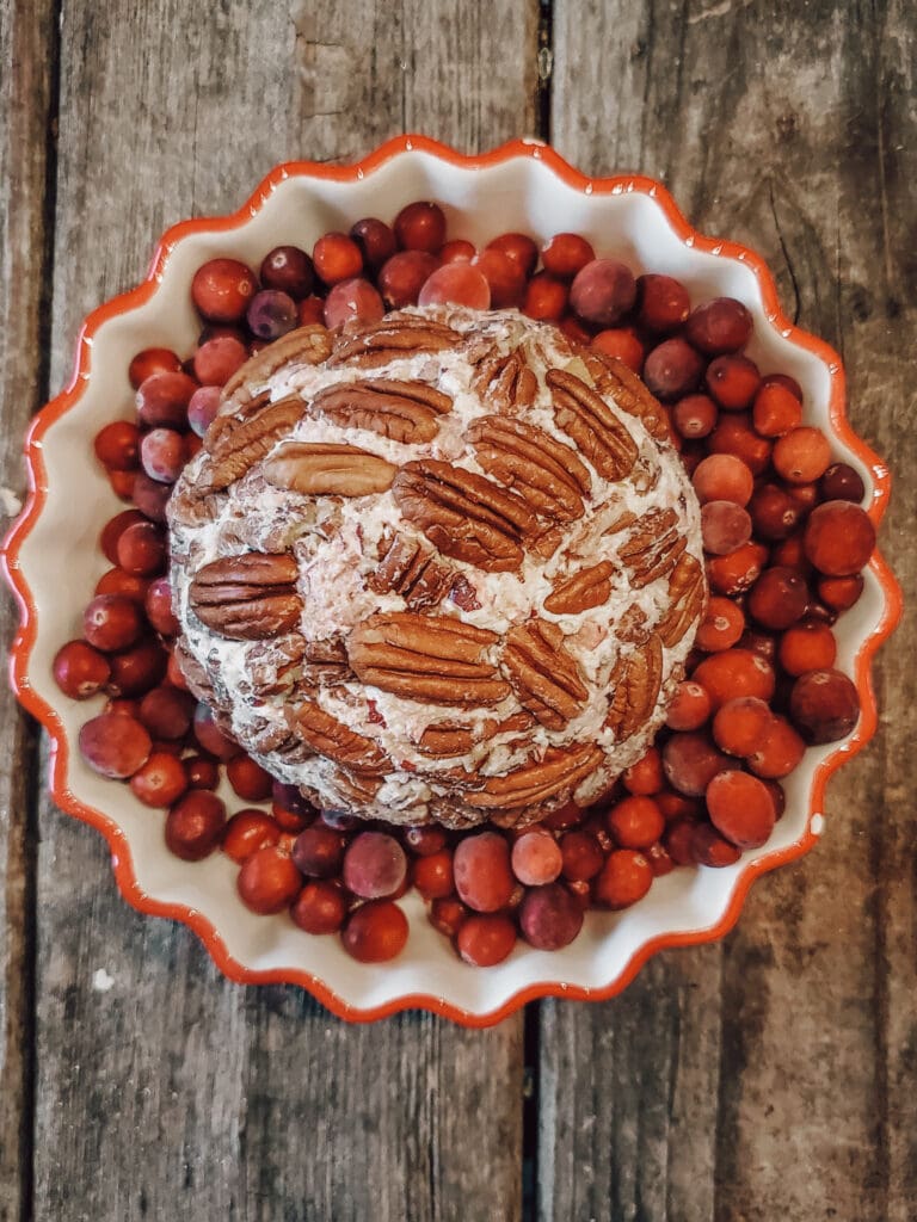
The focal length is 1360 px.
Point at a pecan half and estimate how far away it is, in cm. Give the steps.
Location: (426, 659)
Endpoints: (348, 640), (508, 683)
Apparent size = sqrt((508 - 348)^2 + (683 - 640)^2) = 166 px
Actual size: about 3.2 cm
Distance = focal length * actual size / apparent size = 1360 * 3.2 / 166 = 26.2 cm
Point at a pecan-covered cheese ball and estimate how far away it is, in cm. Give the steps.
Location: (437, 567)
Endpoints: (176, 487), (685, 648)
Apparent size = sqrt((685 - 176)^2 + (648 - 487)^2) = 534 px
Actual size: about 10.7 cm
Distance = focal length * actual size / apparent size = 1360 * 10.7 / 534 = 27.3 cm
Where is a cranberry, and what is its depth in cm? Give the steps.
Location: (482, 871)
Endpoints: (478, 832), (488, 912)
Apparent size = sqrt((488 - 478)^2 + (912 - 832)^2) = 81 px
Actual size: about 1.8 cm
Distance = focal length * actual size / apparent size = 1360 * 1.8 / 81 = 30.2 cm
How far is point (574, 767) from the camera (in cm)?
28.2
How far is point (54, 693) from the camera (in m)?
0.304
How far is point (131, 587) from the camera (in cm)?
31.6
